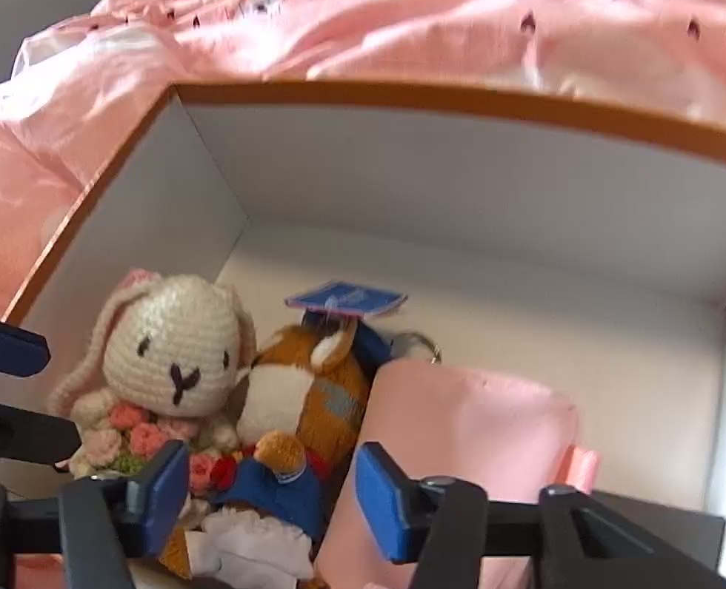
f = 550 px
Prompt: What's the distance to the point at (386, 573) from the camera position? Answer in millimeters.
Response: about 182 millimeters

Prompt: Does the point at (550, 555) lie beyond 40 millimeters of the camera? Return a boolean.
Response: true

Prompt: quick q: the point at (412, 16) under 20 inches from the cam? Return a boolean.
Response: true

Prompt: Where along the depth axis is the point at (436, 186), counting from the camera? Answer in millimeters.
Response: about 265 millimeters

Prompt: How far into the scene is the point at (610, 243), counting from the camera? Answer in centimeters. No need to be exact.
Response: about 25 centimeters

